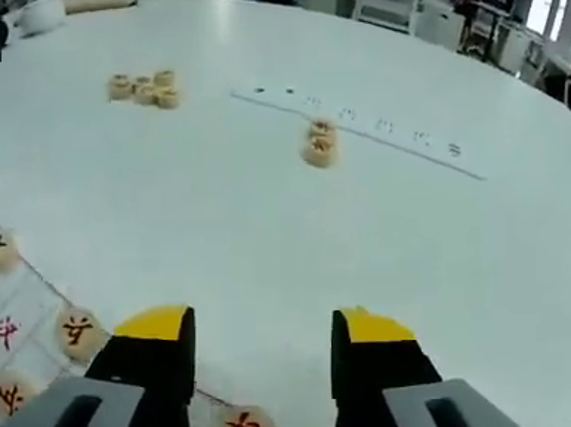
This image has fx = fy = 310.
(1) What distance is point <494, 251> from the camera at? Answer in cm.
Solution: 21 centimetres.
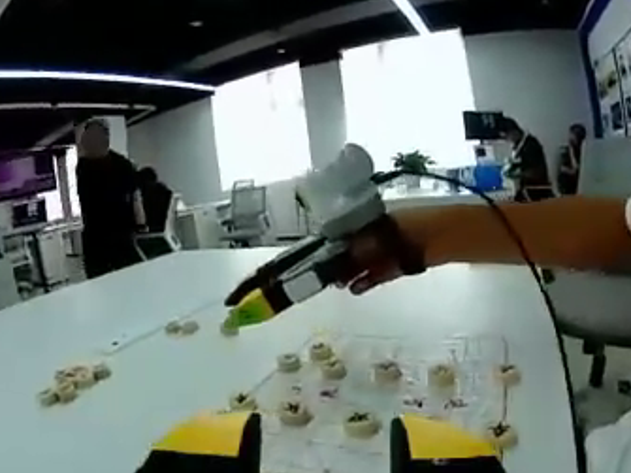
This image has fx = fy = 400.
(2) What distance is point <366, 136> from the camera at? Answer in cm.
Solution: 510 centimetres.
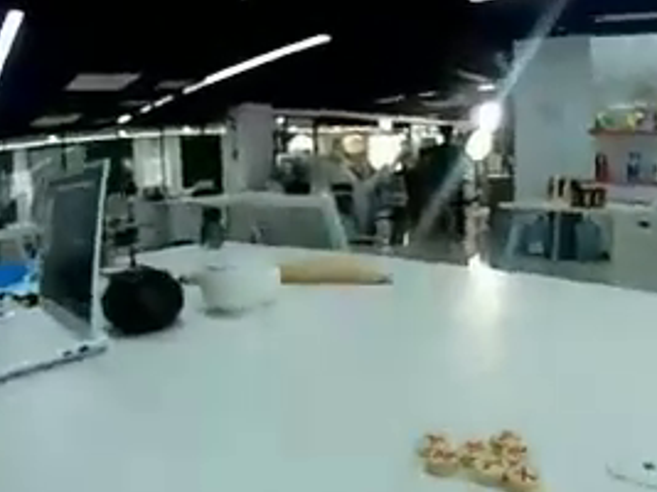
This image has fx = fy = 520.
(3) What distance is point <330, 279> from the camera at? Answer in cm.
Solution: 106 centimetres.
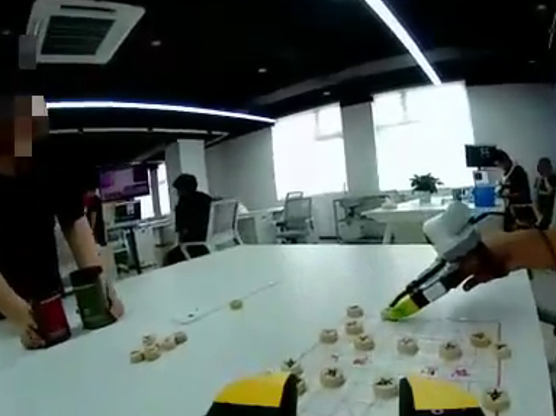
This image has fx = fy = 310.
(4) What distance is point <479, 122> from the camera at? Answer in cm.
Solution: 385 centimetres.
